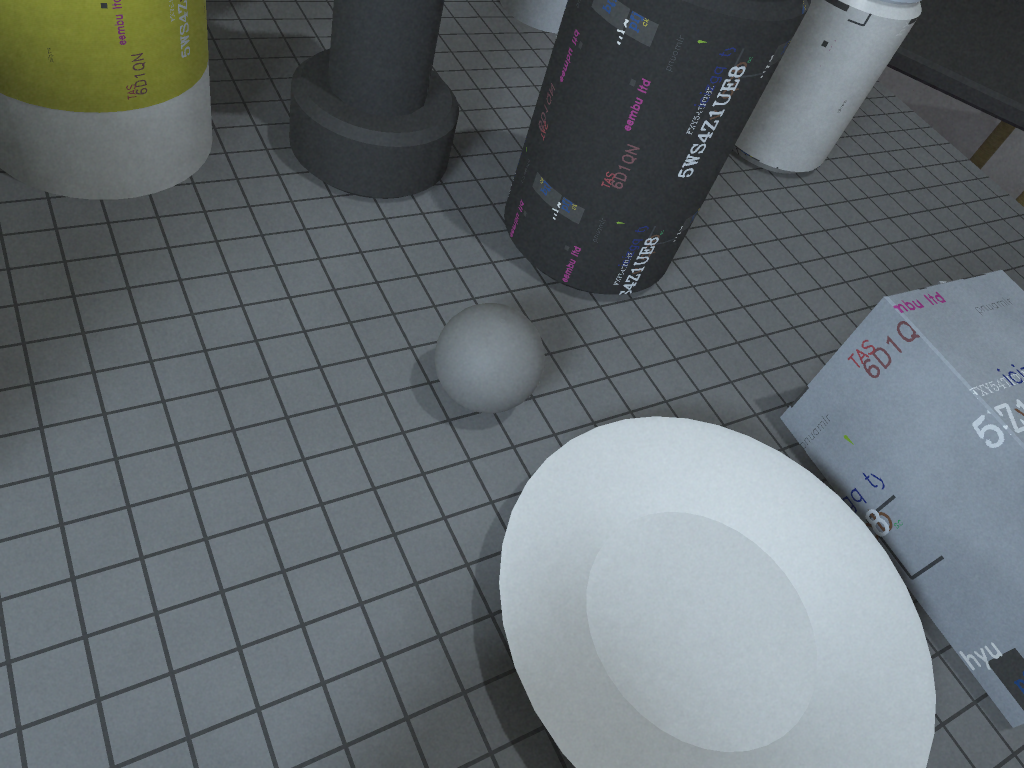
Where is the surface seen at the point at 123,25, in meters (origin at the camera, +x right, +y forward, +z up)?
(-0.131, 0.268, 0.121)

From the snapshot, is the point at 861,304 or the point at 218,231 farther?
the point at 861,304

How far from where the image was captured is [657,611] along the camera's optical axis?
25.8 centimetres

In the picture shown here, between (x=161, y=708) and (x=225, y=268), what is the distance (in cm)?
16.5

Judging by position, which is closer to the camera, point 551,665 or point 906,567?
point 551,665

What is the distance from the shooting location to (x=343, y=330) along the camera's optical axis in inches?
11.95

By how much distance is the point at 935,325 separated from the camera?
27.2 cm

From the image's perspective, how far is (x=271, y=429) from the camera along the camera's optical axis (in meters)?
0.269

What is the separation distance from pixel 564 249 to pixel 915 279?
21.4 cm

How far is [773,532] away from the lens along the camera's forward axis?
0.934 ft

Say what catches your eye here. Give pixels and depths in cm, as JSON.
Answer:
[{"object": "ball", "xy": [489, 358], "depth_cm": 26.6}]

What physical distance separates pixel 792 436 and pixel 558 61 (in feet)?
0.577

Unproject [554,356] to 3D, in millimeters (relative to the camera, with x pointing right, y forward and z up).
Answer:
(17, 322, 11)

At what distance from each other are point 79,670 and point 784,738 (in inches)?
7.97

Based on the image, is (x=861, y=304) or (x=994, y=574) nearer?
(x=994, y=574)

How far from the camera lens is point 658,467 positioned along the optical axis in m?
0.285

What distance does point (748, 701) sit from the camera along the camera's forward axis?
0.246 meters

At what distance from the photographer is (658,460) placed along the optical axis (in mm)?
286
